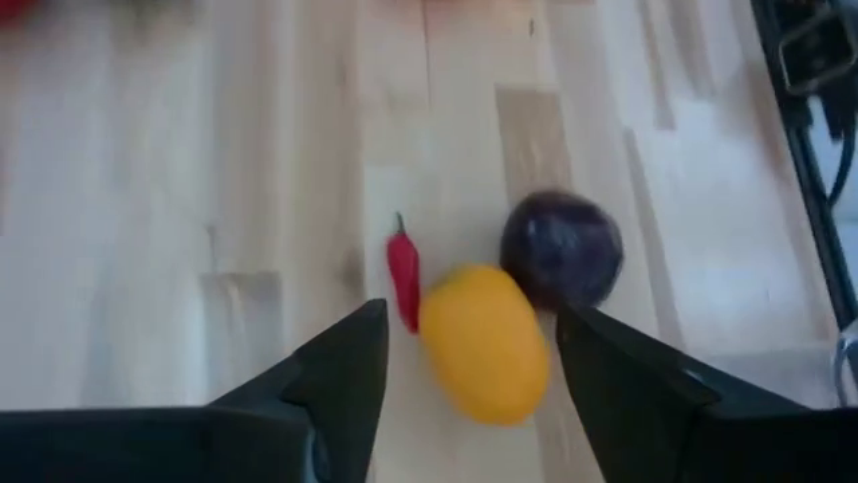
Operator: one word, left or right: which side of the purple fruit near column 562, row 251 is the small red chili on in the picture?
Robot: left
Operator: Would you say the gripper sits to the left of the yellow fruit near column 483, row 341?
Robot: yes
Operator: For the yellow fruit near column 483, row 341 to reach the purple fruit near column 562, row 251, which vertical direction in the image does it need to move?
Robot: up
